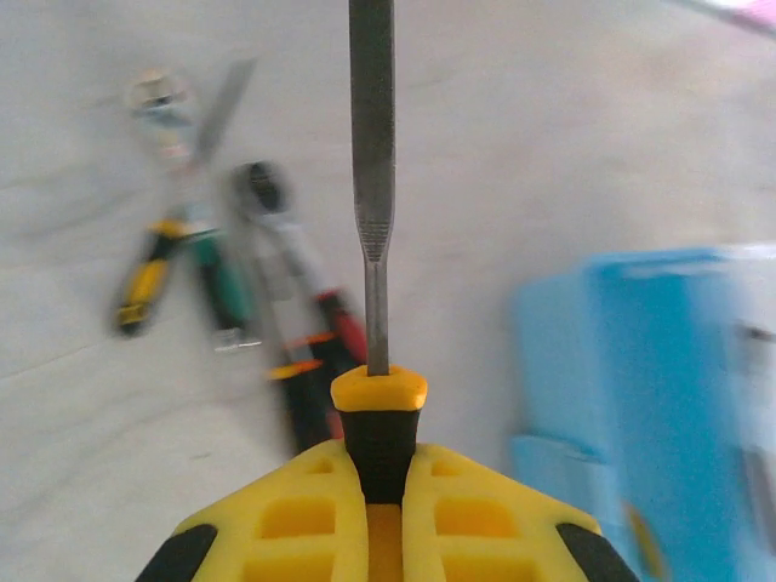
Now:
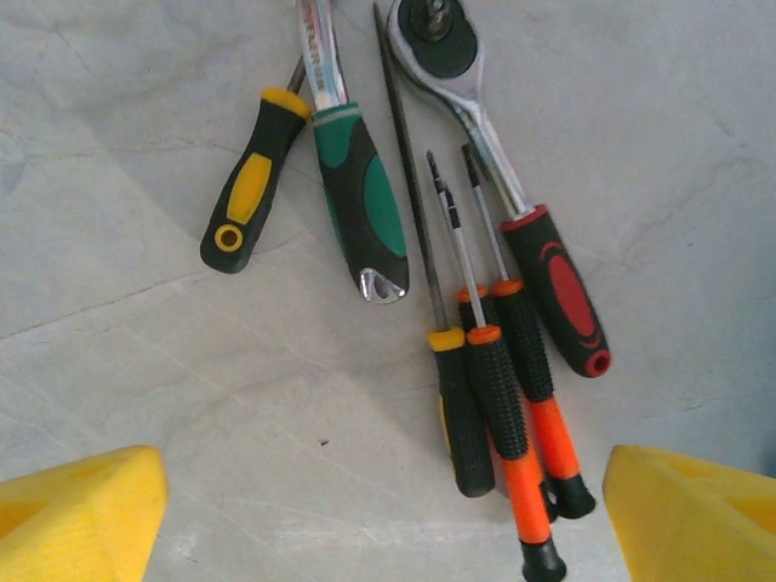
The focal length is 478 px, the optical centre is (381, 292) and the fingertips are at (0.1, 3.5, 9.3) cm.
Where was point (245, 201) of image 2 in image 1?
[143, 291]
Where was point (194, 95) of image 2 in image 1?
[102, 226]
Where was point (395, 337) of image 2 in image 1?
[251, 376]
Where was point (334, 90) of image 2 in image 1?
[204, 220]
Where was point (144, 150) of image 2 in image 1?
[64, 262]
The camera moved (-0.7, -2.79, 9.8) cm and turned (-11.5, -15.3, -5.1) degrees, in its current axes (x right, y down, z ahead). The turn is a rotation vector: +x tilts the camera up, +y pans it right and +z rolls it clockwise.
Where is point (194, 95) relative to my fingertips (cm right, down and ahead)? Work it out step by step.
Match in image 1: (102, 226)
Lens distortion: small
With the camera's turn undone = (102, 226) rotated by (11.5, 15.3, 5.1) degrees = (254, 118)
Disparity in x = 254 - 194 = 60 px
Pixels from centre = 254 - 381 = -127 px
Depth = (focal length * move right - pixels from centre * move ahead) / disparity = (478 * (-0.7) - (-127) * 9.8) / 60 = (-334.6 - (-1244.6)) / 60 = 910 / 60 = 15.2 cm
Right of the camera = (x - centre x) * depth / focal length = (194 - 381) * 15.2 / 478 = -5.9 cm
Down from the camera = (y - centre y) * depth / focal length = (95 - 292) * 15.2 / 478 = -6.3 cm
From the fingertips = (right, down, depth) - fingertips = (-5.9, -6.3, 15.2) - (0.1, 3.5, 9.3) = (-6.0, -9.8, 5.9) cm
Would closing now pinch that exact spot? no
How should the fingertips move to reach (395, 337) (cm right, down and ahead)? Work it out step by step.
Match in image 1: (251, 376)
Lens distortion: small
With the camera's turn undone = (251, 376) rotated by (11.5, 15.3, 5.1) degrees = (380, 272)
Disparity in y = 272 - 337 = -65 px
Pixels from centre = 272 - 292 = -20 px
Depth = (focal length * move down - pixels from centre * move ahead) / disparity = (478 * (-2.79) - (-20) * 9.8) / (-65) = (-1333.62 - (-196)) / (-65) = -1137.62 / (-65) = 17.5 cm
Right of the camera = (x - centre x) * depth / focal length = (395 - 381) * 17.5 / 478 = 0.5 cm
Down from the camera = (y - centre y) * depth / focal length = (337 - 292) * 17.5 / 478 = 1.6 cm
From the fingertips = (right, down, depth) - fingertips = (0.5, 1.6, 17.5) - (0.1, 3.5, 9.3) = (0.4, -1.9, 8.2) cm
Would closing now pinch that exact spot? no
